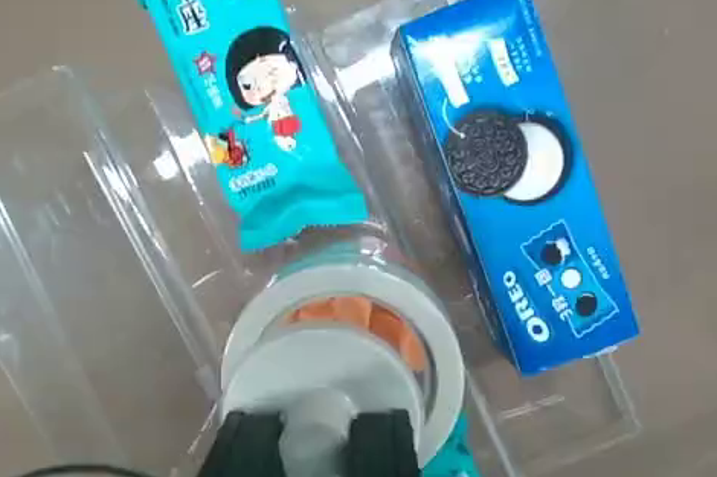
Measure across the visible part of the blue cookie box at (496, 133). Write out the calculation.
True size: about 17.3 cm
Edges: (453, 4), (574, 359)
Size in the image = sqrt((574 - 453)^2 + (359 - 4)^2) = 375 px
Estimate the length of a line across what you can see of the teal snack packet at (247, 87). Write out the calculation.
True size: about 4.5 cm
Edges: (192, 110), (302, 66)
Size in the image = sqrt((302 - 192)^2 + (110 - 66)^2) = 118 px
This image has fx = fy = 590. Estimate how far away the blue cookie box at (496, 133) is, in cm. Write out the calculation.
Depth = focal length * true size / size in the image = 590 * 17.3 / 375 = 27.2 cm
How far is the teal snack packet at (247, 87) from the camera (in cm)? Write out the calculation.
Depth = focal length * true size / size in the image = 590 * 4.5 / 118 = 22.5 cm
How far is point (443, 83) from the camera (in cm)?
26.3
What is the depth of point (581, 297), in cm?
27.7
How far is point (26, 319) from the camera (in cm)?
36.6
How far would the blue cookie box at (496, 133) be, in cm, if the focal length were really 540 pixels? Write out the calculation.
Depth = focal length * true size / size in the image = 540 * 17.3 / 375 = 24.9 cm
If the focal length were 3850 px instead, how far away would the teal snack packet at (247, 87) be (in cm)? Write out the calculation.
Depth = focal length * true size / size in the image = 3850 * 4.5 / 118 = 146.8 cm
